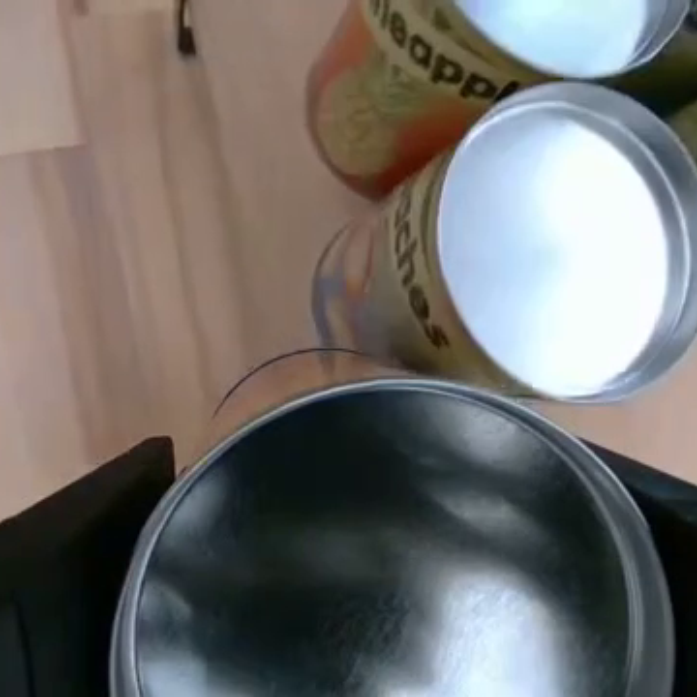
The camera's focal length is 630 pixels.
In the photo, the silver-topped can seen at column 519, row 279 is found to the right of the gripper.
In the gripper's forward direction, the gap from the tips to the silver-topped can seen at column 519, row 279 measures 29 millimeters.
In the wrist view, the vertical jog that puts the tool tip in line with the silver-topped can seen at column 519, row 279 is 25 millimeters up.
